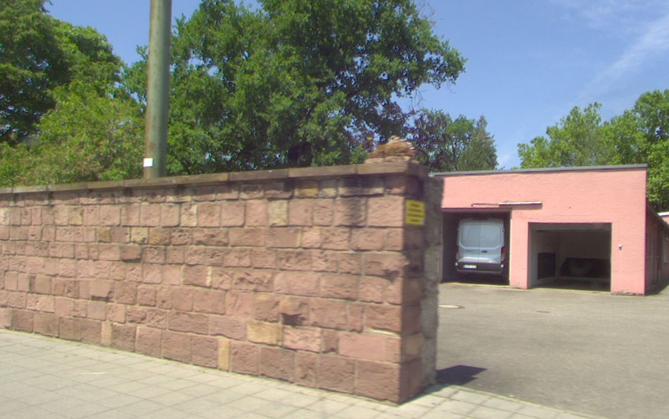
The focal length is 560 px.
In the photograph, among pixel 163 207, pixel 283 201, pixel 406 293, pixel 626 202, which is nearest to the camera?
pixel 406 293

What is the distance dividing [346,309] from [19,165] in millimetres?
7839

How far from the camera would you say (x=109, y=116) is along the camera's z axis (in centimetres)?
1093

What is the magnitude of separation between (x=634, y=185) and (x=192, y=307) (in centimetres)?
1601

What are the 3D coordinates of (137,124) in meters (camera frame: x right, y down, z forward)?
(-3.75, -1.56, 11.08)

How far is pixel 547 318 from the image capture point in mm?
11304

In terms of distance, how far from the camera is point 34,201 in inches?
318

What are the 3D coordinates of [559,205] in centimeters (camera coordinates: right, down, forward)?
(774, -13, 1868)

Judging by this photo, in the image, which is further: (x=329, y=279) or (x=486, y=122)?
(x=486, y=122)

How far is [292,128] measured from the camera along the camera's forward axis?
81.6 ft

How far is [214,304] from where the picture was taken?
587 cm

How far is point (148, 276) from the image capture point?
21.5 ft

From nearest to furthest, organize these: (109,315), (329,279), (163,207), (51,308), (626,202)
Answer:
(329,279), (163,207), (109,315), (51,308), (626,202)

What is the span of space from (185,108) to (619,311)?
2225 centimetres

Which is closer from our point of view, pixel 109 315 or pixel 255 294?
pixel 255 294

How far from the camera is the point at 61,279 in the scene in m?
7.57

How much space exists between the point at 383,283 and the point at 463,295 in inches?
490

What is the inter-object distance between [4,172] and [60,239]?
9.10ft

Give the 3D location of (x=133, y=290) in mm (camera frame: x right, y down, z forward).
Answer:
(-2337, 914, 6693)

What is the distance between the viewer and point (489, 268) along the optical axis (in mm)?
20761

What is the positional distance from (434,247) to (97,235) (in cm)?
434

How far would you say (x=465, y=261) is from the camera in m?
21.3

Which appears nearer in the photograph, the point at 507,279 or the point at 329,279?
the point at 329,279
